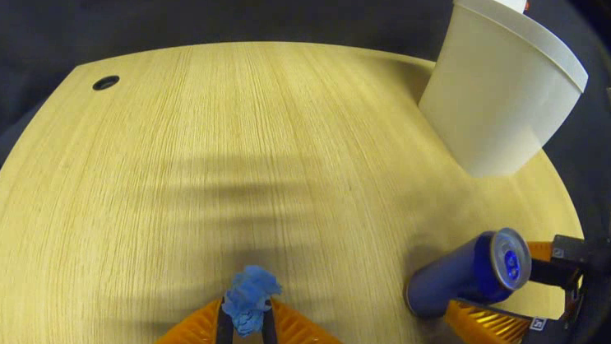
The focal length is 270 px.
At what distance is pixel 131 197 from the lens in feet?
0.64

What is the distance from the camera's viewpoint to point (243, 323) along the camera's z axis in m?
0.10

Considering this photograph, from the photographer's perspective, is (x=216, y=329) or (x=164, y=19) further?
(x=164, y=19)

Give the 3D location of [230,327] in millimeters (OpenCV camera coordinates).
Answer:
(-29, 78, 94)

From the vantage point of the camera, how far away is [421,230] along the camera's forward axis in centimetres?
23.4

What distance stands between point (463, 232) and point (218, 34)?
19.63 inches

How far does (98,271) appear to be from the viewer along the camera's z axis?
14.6 centimetres

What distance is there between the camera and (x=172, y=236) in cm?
18.1

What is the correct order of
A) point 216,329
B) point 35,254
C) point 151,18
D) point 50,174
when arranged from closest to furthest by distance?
point 216,329 < point 35,254 < point 50,174 < point 151,18

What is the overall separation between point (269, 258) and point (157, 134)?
0.615ft

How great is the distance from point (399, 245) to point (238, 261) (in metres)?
0.14

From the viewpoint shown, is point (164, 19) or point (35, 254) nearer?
point (35, 254)

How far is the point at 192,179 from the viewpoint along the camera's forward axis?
21.9 cm

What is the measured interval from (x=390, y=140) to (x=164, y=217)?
259 mm

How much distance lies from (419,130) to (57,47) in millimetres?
618

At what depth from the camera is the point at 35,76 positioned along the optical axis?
0.28 meters

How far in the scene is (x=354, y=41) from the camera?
0.48 meters

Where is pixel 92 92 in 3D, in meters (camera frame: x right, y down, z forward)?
(-0.306, -0.147, 0.282)

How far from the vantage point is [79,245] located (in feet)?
0.50

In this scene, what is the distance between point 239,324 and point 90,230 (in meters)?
0.17

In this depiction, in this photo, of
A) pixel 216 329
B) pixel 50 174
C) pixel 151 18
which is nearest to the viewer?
pixel 216 329

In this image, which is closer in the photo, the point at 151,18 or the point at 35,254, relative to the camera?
the point at 35,254

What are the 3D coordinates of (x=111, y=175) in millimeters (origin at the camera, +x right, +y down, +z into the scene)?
(-184, 1, 203)
